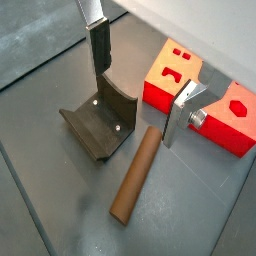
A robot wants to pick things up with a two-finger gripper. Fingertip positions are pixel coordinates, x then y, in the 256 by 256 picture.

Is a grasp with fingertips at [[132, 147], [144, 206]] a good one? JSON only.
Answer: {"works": true}

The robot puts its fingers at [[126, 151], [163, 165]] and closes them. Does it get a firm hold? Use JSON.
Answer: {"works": true}

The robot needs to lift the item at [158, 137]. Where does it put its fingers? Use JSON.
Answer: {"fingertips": [[125, 162], [151, 181]]}

